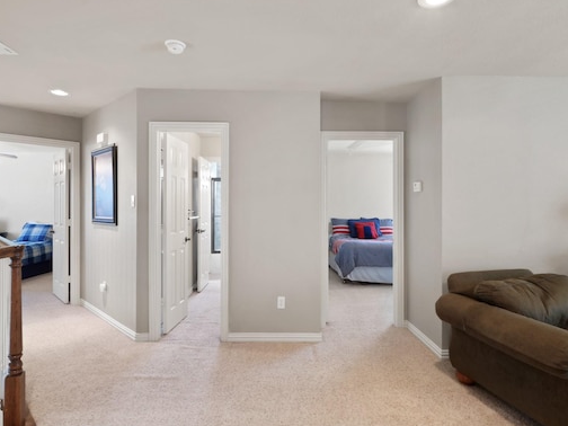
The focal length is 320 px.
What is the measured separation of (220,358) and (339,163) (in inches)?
201

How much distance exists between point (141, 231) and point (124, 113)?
1.18m

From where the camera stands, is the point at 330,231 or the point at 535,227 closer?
the point at 535,227

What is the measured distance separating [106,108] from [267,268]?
95.6 inches

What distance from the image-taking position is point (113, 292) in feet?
11.0

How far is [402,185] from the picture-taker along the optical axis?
11.0 ft

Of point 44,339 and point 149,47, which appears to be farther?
point 44,339

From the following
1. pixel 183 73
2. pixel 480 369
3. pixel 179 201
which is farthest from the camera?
pixel 179 201

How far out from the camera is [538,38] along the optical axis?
81.4 inches

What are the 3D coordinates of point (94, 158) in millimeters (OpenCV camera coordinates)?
(-2131, -614, 3586)

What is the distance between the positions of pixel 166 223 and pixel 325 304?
1.83 metres

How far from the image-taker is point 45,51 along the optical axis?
2.19m

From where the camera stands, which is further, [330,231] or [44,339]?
[330,231]

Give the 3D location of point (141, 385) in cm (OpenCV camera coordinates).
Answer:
(-100, 121, 227)

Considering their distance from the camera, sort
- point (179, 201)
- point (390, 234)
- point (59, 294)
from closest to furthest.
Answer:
1. point (179, 201)
2. point (59, 294)
3. point (390, 234)

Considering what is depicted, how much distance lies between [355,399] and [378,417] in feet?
0.64

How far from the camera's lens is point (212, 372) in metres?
2.45

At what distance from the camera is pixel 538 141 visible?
8.86 feet

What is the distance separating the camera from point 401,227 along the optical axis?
11.0ft

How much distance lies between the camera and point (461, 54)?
228 cm

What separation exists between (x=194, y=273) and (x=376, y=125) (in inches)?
123

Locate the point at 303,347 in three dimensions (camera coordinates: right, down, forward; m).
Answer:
(0.17, 1.19, 2.89)

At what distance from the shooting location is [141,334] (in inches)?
118
